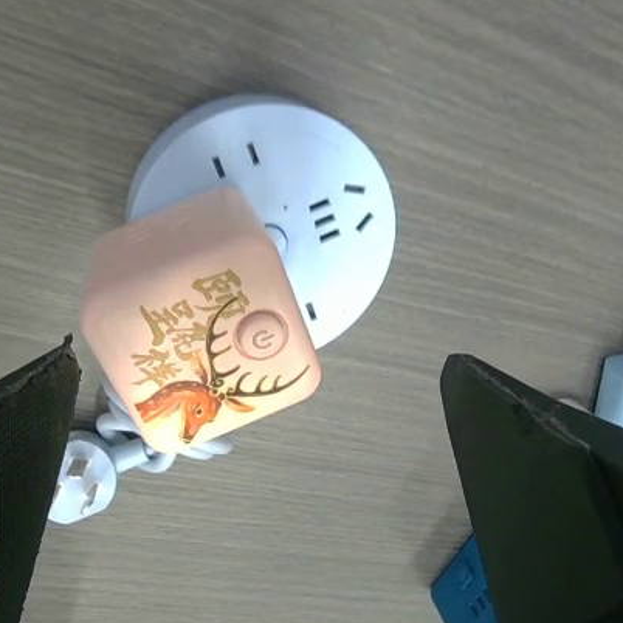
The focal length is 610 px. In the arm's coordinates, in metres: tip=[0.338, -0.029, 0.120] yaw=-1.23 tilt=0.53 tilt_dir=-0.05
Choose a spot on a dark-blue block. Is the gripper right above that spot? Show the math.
Dark-blue block: at (461, 598)
Spot straight below the gripper: (251, 326)
Gap right in the image: about 0.134 m
Gap up in the image: about -0.223 m
Image right, in the arm's axes = (cos(yaw), sin(yaw)) = (cos(-1.23), sin(-1.23)) = (0.334, -0.942)
Image up, in the arm's axes = (-sin(yaw), cos(yaw)) = (0.942, 0.334)
Move = gap right * image right + gap up * image up = 0.134 * (0.334, -0.942) + (-0.223) * (0.942, 0.334) = (-0.165, -0.201) m
Target = tip + move = (0.338, -0.029) + (-0.165, -0.201) = (0.173, -0.230) m
Length of the move = sqrt((-0.165)^2 + (-0.201)^2) = 0.260 m
Lined up (within 0.02 m)? 0.260 >= 0.02, so no
